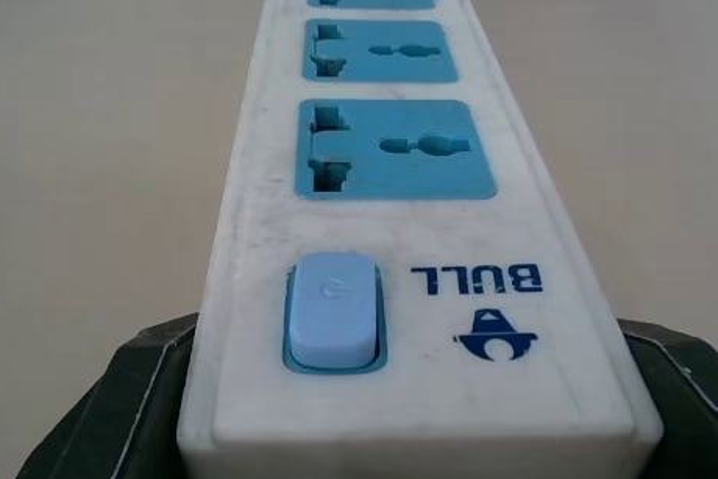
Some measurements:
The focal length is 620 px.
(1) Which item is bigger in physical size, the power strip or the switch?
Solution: The power strip
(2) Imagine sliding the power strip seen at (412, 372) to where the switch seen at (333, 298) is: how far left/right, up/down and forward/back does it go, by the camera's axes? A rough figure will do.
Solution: Left by 1 centimetre / up by 1 centimetre / forward by 0 centimetres
